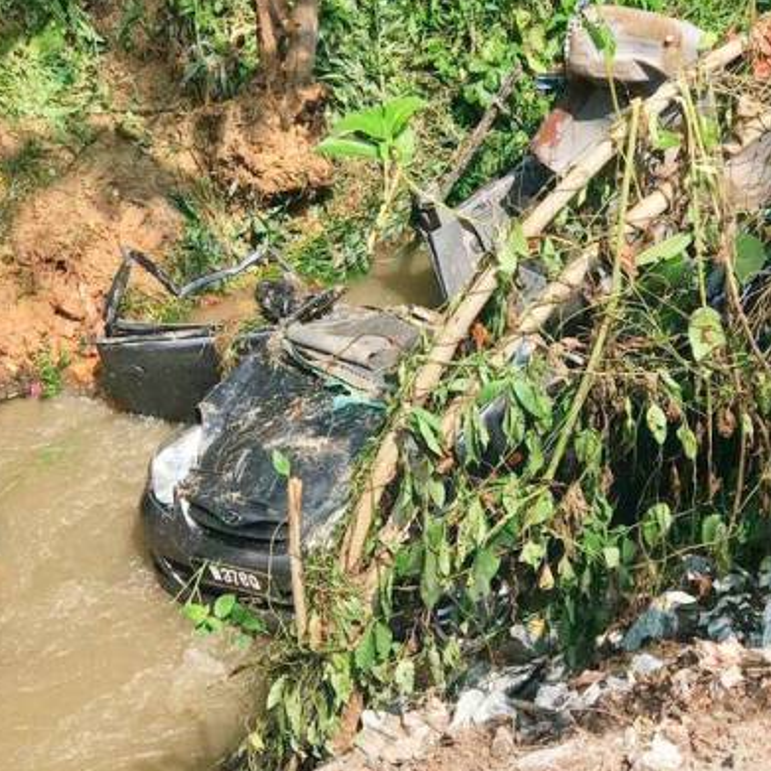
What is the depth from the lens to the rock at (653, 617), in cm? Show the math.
Edge pixels: (623, 650), (694, 596)
Real size across the view ≈ 29.8 cm
Size in the image = sqrt((694 - 623)^2 + (650 - 596)^2) = 89 px
Focal length ≈ 1290 px
Distance = focal length * real size / size in the image = 1290 * 29.8 / 89 = 431.9 cm
